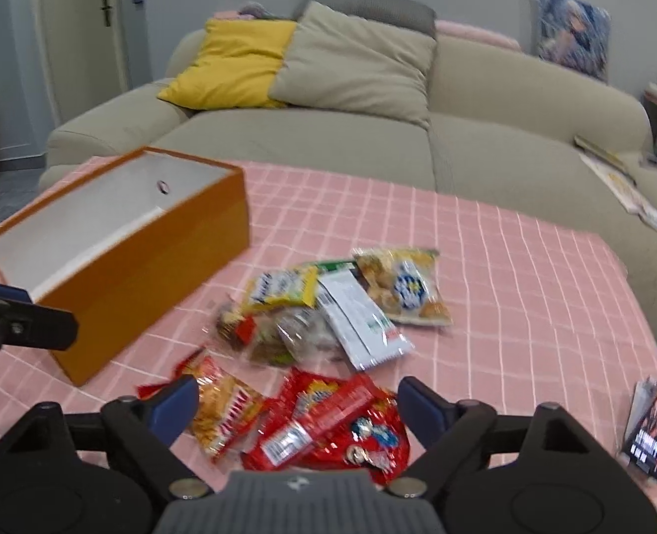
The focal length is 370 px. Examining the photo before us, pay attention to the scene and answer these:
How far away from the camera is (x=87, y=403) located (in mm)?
296

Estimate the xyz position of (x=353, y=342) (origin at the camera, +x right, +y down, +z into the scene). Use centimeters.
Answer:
(2.4, 7.1, 34.6)

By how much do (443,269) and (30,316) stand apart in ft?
1.506

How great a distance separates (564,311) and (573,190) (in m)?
0.471

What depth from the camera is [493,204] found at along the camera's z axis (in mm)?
646

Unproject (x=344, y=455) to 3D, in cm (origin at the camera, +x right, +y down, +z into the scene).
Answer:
(1.5, 14.6, 26.3)

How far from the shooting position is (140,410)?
9.2cm

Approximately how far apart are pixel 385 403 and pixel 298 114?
2.811ft

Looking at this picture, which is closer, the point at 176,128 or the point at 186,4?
the point at 176,128

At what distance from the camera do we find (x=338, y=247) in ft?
1.666

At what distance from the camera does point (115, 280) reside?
1.039 ft

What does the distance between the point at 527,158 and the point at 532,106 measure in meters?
0.428

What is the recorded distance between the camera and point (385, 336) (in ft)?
1.163

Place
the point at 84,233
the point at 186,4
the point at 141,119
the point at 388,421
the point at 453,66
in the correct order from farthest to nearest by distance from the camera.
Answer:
the point at 186,4
the point at 453,66
the point at 141,119
the point at 84,233
the point at 388,421

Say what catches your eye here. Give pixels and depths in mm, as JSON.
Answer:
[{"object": "red packets", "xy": [334, 425], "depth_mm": 270}]

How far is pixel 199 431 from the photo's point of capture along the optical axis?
0.264 m

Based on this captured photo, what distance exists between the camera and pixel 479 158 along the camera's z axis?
2.690 feet

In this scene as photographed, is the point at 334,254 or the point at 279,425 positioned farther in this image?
the point at 334,254
